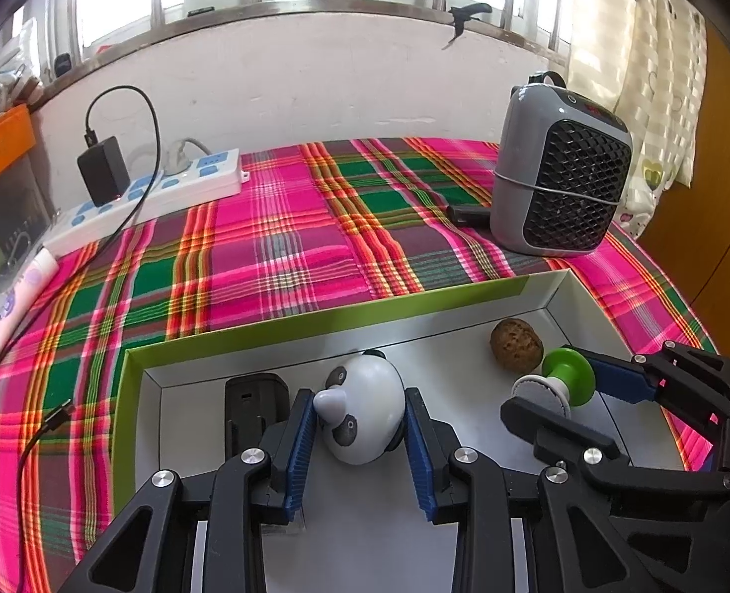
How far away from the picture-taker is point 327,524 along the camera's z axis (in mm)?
94

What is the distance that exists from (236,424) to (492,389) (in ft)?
0.387

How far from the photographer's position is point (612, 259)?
23.4 centimetres

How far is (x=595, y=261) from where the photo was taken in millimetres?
225

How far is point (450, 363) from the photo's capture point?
147 mm

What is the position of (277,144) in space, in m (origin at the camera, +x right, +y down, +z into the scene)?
(-0.128, -0.228, 0.402)

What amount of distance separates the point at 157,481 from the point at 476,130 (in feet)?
1.986

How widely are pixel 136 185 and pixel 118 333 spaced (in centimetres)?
19.4

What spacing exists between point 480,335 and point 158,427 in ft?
0.571

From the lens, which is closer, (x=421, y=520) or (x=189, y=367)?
(x=421, y=520)

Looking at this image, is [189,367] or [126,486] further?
[189,367]

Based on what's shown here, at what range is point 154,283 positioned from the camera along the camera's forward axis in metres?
0.179

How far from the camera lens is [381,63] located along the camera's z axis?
35.8 cm

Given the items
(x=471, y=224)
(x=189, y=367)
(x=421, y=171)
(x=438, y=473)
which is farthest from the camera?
(x=421, y=171)

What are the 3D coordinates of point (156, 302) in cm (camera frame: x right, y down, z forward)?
(-13.6, 0.2, 16.7)

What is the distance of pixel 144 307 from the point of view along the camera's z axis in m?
0.164

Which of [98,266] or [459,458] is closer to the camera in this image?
[459,458]

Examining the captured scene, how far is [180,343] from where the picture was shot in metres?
0.110

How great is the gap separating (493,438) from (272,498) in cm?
10.2

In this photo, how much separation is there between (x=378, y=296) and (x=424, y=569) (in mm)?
143

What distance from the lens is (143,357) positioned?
0.108m

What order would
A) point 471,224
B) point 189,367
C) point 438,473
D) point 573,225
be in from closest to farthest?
point 438,473
point 189,367
point 573,225
point 471,224

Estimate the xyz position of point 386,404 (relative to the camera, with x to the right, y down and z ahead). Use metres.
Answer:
(0.008, 0.038, 0.103)
